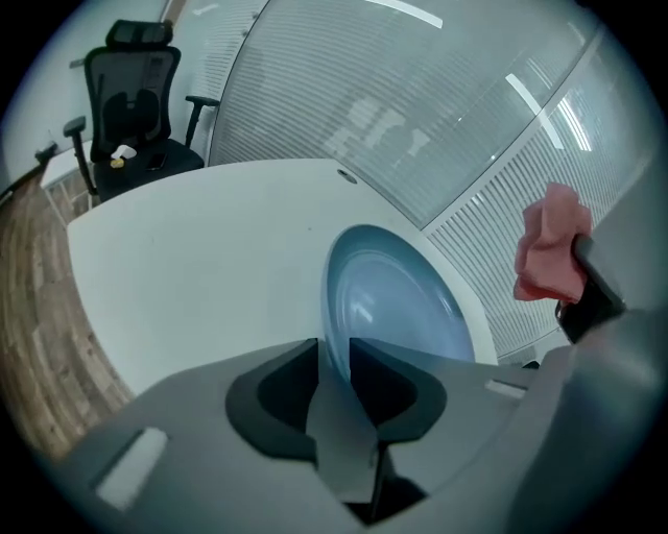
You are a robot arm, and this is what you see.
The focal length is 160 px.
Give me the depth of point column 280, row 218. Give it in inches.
Approximately 6.8 inches
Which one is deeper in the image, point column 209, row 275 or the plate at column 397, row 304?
The plate at column 397, row 304
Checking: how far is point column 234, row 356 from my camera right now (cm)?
Approximately 8.6 centimeters
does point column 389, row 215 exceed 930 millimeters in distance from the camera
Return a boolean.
False
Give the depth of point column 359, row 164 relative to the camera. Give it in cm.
Approximately 47.4 centimeters
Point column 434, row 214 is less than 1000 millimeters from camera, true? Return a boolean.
True
